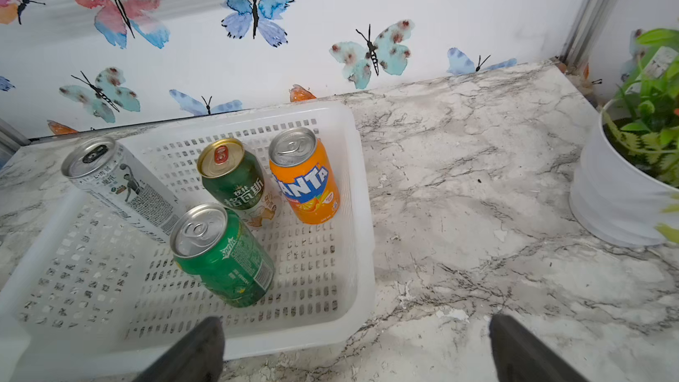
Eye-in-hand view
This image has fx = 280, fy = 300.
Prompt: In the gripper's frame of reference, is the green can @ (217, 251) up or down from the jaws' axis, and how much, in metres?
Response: Down: 0.075 metres.

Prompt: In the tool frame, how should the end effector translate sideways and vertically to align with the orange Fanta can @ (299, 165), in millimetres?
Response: Left: 53 millimetres, down: 28 millimetres.

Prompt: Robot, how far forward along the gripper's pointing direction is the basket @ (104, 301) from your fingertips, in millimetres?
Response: 155 millimetres.

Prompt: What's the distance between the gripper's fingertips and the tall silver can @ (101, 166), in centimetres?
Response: 31.4 centimetres.

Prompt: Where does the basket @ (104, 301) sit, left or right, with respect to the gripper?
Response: Left.

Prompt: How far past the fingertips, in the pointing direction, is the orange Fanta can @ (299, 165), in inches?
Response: 7.7 inches.

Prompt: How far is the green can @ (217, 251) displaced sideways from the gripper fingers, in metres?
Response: Left: 0.118 metres.

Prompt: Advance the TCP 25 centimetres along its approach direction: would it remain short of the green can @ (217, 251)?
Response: No.

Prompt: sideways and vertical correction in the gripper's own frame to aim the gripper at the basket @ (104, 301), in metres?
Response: Left: 0.278 metres, down: 0.167 metres.

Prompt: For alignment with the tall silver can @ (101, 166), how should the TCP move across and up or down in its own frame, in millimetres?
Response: Left: 251 millimetres, down: 27 millimetres.

